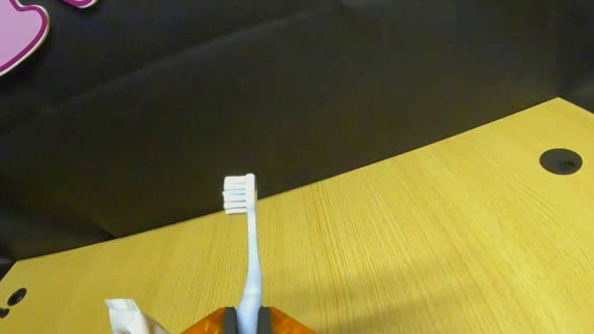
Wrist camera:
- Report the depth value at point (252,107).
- 0.342 meters
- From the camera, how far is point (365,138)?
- 0.396 meters
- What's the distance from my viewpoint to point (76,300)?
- 0.358 meters
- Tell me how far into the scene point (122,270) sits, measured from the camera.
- 0.399 meters
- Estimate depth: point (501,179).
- 0.317 meters
